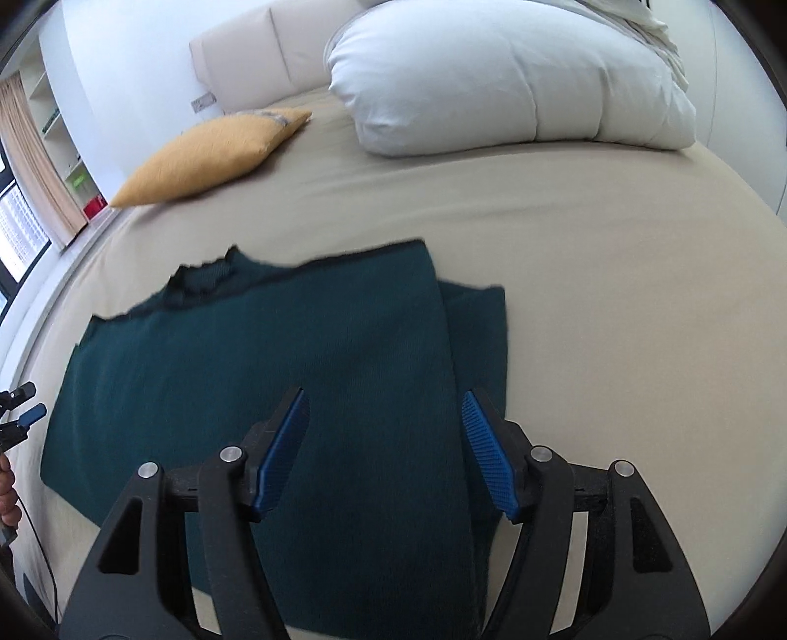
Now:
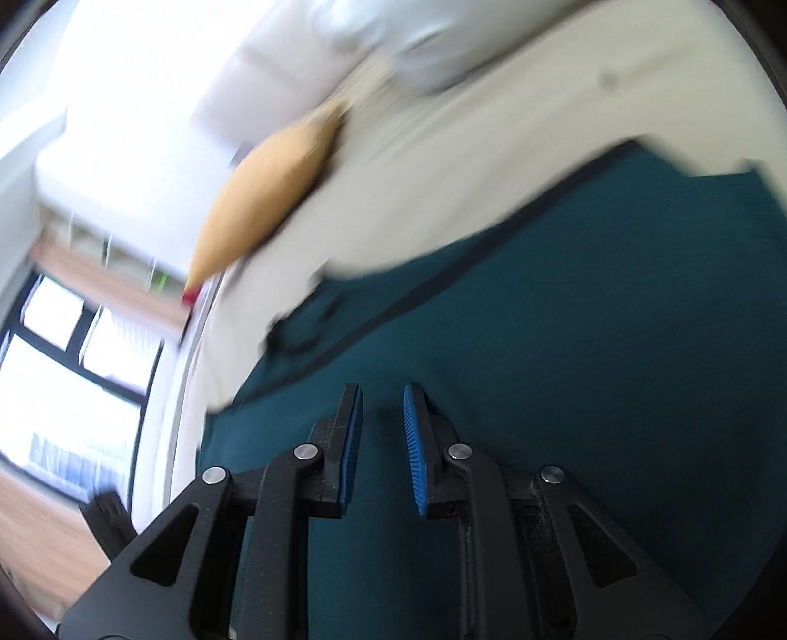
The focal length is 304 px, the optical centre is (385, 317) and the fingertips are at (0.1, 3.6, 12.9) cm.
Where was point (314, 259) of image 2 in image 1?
[226, 235]
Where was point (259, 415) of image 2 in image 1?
[144, 329]
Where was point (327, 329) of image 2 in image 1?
[219, 286]
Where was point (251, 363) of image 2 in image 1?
[150, 292]
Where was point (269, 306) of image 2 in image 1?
[177, 256]
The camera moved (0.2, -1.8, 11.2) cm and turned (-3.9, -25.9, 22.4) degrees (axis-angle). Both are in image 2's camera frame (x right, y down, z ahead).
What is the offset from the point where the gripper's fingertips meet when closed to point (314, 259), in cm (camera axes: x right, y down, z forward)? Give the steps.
In image 1: (226, 235)
Lens distortion: too large to triangulate
Depth ≈ 29.8 cm
Right of the camera ≈ -7.3 cm
Down from the camera ≈ -5.8 cm
From the fingertips = (right, down, depth) − fingertips = (-7.3, -5.8, 29.8) − (0.1, 3.6, 12.9) = (-7.4, -9.4, 16.9) cm
Between the fingers? no
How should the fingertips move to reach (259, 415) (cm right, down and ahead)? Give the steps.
In image 1: (144, 329)
Lens distortion: too large to triangulate
Depth ≈ 25.0 cm
Right of the camera ≈ -11.5 cm
Down from the camera ≈ 8.9 cm
From the fingertips = (right, down, depth) − fingertips = (-11.5, 8.9, 25.0) − (0.1, 3.6, 12.9) = (-11.6, 5.3, 12.1) cm
Between the fingers? no
